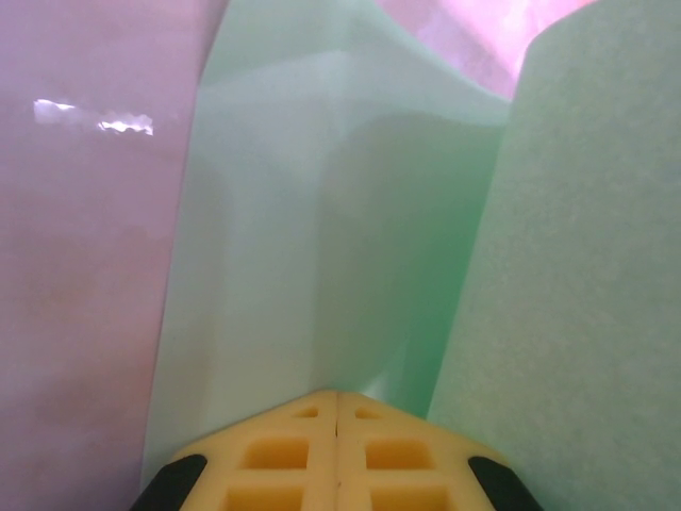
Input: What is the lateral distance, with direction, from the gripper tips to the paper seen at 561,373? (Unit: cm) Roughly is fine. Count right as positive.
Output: +3
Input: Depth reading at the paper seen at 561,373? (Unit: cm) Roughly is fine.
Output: 5
